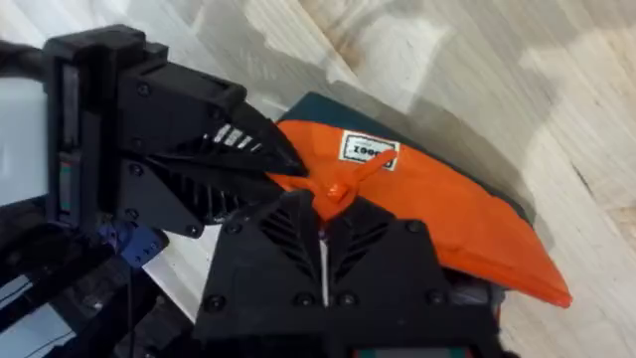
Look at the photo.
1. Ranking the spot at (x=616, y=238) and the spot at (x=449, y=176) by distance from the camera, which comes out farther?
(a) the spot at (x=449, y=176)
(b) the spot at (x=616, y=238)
b
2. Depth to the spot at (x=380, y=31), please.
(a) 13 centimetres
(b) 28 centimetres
b
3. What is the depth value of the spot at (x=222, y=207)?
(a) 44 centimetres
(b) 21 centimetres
b
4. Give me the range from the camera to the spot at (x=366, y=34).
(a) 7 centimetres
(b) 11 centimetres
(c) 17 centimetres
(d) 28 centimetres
d
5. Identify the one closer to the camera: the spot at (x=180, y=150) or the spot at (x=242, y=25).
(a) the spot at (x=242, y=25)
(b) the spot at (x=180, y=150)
b
